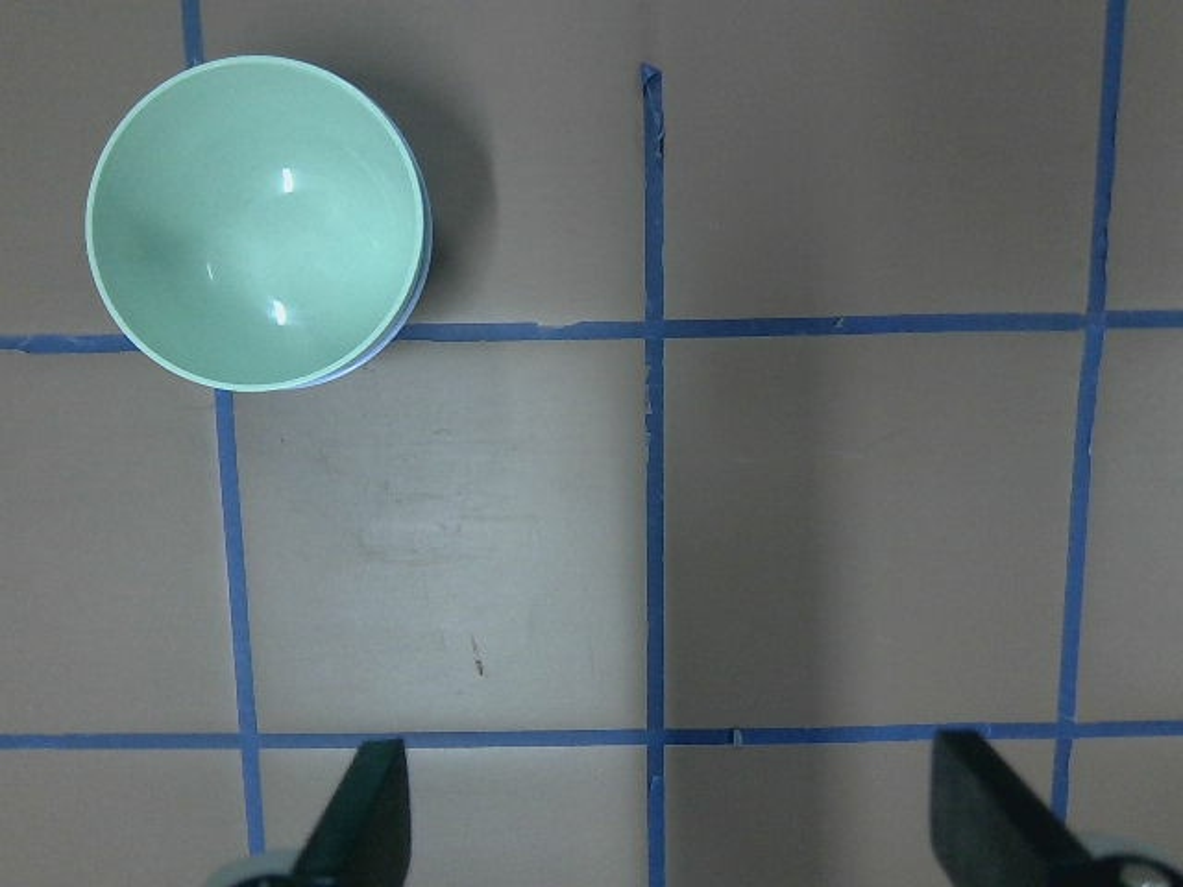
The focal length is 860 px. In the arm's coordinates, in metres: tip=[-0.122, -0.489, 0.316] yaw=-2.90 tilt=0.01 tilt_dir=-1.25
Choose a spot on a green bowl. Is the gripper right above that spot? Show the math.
Green bowl: pixel (261, 213)
Where the gripper would land: (623, 491)
Offset right in the image ≈ -0.186 m
Offset up in the image ≈ 0.154 m
Image right, in the arm's axes = (cos(yaw), sin(yaw)) = (cos(-2.90), sin(-2.90)) = (-0.971, -0.239)
Image up, in the arm's axes = (-sin(yaw), cos(yaw)) = (0.239, -0.971)
Move = offset right × image right + offset up × image up = -0.186 × (-0.971, -0.239) + 0.154 × (0.239, -0.971) = (0.217, -0.105) m
Target = tip + move = (-0.122, -0.489) + (0.217, -0.105) = (0.095, -0.594) m
Length of the move = √(0.217² + (-0.105)²) = 0.241 m
Lined up (within 0.02 m)? 0.241 ≥ 0.02, so no
